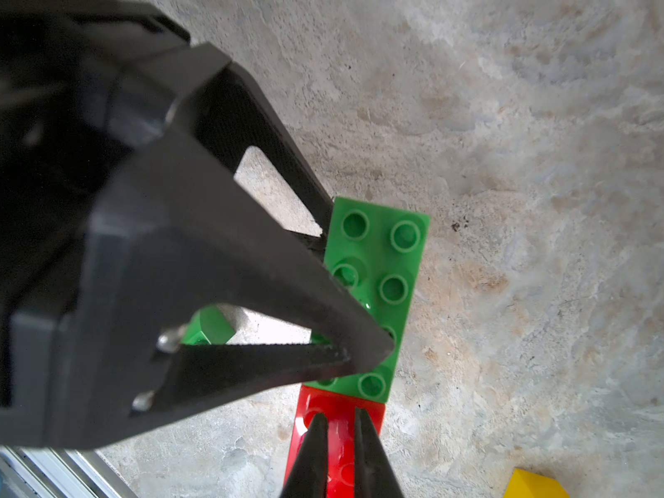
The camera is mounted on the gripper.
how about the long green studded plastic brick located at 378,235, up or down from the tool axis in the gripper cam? Direction: up.
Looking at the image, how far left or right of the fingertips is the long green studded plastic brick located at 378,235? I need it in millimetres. About 13 mm right.
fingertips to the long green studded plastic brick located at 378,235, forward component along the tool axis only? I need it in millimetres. Estimated 27 mm.
